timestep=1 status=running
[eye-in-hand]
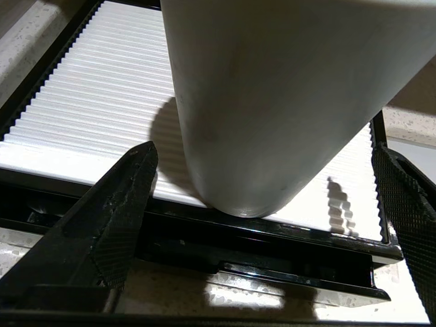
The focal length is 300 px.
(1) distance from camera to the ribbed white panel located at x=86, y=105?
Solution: Roughly 6.6 inches
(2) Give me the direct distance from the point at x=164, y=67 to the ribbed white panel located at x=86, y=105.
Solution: Roughly 2.0 inches
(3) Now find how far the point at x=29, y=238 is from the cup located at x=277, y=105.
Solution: Roughly 5.9 inches
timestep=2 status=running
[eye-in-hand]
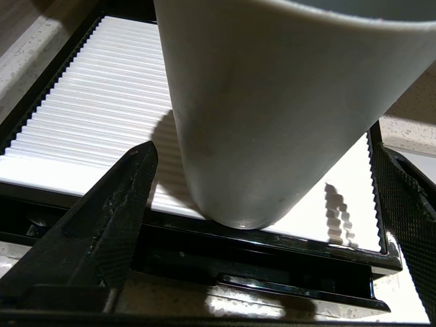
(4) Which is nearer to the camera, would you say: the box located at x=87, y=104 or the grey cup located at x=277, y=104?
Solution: The grey cup
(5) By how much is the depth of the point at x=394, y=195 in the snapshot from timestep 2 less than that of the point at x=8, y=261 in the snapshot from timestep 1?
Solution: 3.7 inches
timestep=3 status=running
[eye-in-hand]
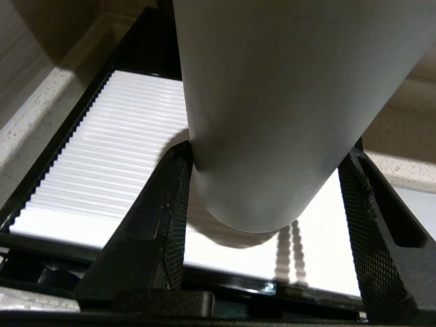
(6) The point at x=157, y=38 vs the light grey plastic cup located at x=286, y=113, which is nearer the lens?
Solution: The light grey plastic cup located at x=286, y=113
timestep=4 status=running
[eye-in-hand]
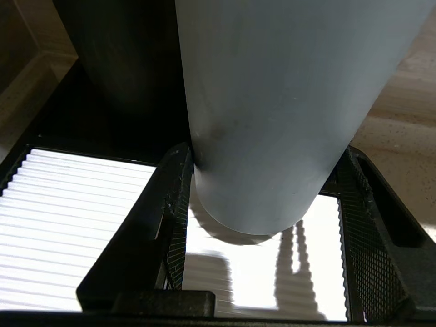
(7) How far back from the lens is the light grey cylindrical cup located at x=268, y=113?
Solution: Roughly 3.3 inches
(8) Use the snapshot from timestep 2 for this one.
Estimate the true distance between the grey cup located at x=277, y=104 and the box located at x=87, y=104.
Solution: Roughly 5.7 inches
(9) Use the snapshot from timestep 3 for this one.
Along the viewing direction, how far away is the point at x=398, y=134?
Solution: Roughly 12.4 inches
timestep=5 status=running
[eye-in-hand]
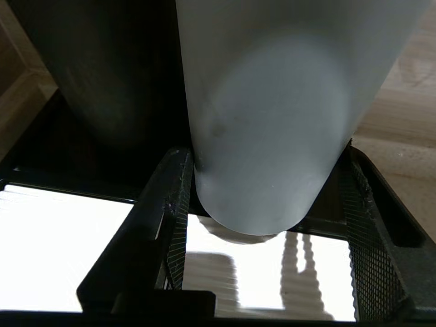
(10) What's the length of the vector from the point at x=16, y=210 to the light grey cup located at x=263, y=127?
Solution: Roughly 5.8 inches
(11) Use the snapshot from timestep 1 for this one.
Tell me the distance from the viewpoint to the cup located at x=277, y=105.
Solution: Roughly 2.6 inches
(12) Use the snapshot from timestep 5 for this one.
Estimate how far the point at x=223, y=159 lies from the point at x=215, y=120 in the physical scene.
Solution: Roughly 0.7 inches
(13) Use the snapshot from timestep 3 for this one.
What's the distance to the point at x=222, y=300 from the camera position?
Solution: Roughly 6.2 inches
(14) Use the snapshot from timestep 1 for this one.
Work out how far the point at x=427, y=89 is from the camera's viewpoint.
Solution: Roughly 11.5 inches
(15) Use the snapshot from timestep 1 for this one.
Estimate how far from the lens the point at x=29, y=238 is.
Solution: Roughly 6.1 inches
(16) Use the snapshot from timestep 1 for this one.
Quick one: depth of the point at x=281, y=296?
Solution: Roughly 7.2 inches
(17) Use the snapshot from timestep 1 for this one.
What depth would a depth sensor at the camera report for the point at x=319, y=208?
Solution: Roughly 5.6 inches
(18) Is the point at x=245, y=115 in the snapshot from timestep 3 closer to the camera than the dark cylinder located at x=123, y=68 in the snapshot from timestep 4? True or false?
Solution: True
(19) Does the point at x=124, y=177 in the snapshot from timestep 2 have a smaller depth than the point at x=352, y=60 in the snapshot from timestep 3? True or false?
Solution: False
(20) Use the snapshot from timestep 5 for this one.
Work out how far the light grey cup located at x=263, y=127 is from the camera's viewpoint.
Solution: Roughly 3.5 inches
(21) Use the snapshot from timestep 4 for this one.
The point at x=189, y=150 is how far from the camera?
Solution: Roughly 5.3 inches
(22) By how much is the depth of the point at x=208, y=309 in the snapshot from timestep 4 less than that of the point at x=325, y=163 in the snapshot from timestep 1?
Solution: 1.5 inches
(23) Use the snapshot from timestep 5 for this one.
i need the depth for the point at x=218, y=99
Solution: Roughly 3.5 inches
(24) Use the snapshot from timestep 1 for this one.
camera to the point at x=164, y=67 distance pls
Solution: Roughly 7.4 inches
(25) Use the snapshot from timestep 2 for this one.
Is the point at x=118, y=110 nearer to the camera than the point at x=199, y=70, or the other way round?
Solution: The point at x=199, y=70
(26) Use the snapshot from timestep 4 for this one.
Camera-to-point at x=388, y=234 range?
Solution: Roughly 3.4 inches
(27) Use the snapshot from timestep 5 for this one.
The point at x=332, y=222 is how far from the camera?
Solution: Roughly 6.5 inches
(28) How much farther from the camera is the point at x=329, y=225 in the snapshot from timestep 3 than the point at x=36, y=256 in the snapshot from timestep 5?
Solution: 0.9 inches
